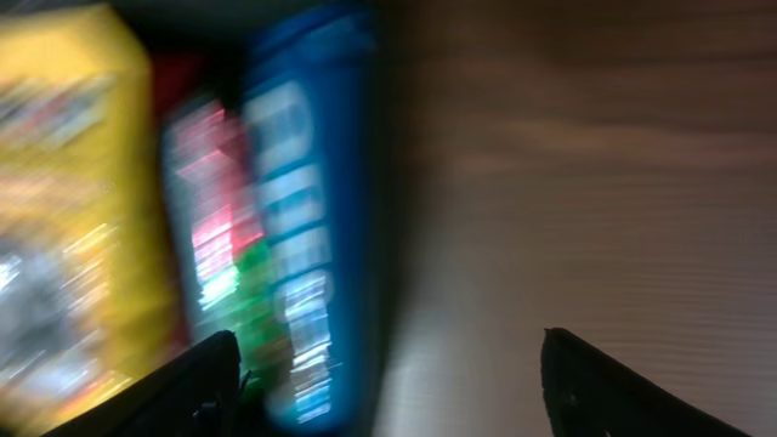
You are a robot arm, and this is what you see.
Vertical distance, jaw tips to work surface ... 11.1 cm
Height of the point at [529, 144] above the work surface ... 0.0 cm
